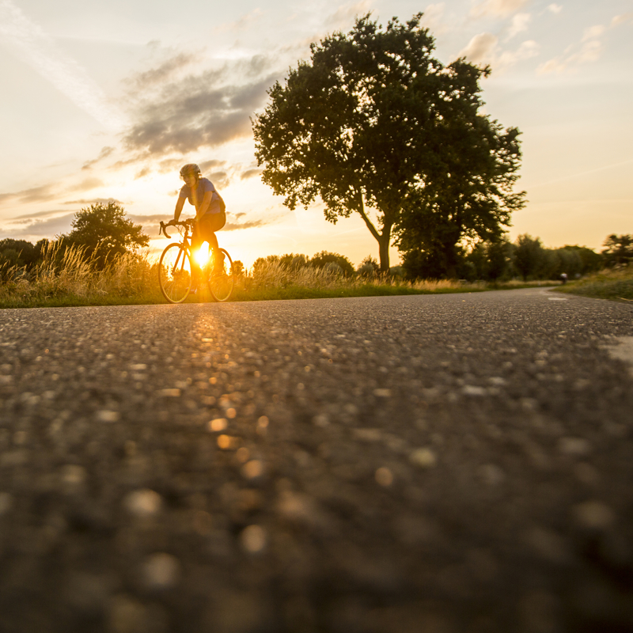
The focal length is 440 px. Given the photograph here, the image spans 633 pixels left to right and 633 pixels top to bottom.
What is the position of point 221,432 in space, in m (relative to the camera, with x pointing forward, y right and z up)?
(1.17, -0.26, -0.31)

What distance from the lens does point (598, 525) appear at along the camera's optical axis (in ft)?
2.34

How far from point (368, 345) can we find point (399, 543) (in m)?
1.85

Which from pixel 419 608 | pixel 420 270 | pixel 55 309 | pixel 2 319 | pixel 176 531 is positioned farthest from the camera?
pixel 420 270

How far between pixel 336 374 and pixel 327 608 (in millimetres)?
1231

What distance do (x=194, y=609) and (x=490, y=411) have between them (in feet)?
3.22

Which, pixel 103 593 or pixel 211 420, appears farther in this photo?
pixel 211 420

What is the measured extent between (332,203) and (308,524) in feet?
79.3

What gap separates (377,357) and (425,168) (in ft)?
71.5

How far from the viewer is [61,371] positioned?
1938 millimetres

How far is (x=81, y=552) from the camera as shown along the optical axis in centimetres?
70

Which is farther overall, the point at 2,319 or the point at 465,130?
the point at 465,130

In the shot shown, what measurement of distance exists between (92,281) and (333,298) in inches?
210

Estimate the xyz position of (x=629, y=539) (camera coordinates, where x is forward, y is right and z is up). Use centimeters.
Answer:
(68, 49, -35)

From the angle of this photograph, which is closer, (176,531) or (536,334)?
(176,531)

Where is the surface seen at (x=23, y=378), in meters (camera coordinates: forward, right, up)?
(1.85, -1.24, -0.26)

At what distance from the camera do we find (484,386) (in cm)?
159

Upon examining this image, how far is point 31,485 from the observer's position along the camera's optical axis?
0.92 m

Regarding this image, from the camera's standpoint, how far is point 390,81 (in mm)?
22391

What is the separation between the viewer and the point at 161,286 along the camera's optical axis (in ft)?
23.4

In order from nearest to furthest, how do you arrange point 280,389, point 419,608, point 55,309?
point 419,608 → point 280,389 → point 55,309

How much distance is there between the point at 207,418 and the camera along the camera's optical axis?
127cm

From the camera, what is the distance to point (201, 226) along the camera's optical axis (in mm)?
7344
